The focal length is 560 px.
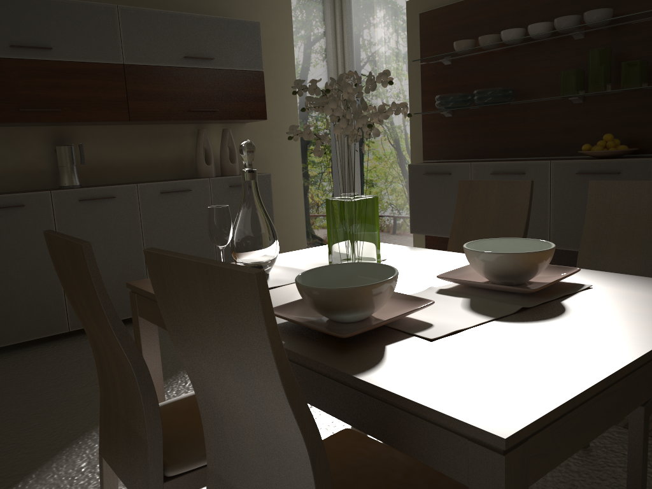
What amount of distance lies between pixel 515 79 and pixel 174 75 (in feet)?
8.18

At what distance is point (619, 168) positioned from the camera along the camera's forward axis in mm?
3272

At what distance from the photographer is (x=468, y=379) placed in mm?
929

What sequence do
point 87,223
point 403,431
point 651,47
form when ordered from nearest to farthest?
point 403,431 → point 651,47 → point 87,223

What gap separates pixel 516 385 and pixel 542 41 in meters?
3.58

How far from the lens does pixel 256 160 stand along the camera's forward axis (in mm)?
5074

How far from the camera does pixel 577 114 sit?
3764mm

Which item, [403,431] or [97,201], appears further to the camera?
[97,201]

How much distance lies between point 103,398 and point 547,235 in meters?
3.02

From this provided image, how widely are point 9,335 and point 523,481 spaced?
3.69 m

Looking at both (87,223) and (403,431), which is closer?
(403,431)

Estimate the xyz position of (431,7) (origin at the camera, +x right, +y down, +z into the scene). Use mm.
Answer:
(861, -1934, 4616)

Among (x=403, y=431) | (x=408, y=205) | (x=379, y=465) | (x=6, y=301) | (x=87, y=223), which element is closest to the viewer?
(x=403, y=431)

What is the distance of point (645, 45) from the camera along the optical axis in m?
3.38

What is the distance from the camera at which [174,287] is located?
3.20 ft

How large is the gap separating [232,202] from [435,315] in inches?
137

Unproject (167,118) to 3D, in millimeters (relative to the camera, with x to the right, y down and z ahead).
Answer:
(-1173, -929, 4170)

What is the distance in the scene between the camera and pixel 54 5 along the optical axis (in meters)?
3.63

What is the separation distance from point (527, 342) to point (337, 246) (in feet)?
2.16

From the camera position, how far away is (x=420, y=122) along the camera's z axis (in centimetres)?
488

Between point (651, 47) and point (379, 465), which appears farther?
point (651, 47)

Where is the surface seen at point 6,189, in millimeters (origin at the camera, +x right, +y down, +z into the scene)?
(-2184, -377, 3862)

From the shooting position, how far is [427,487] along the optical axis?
1165 mm
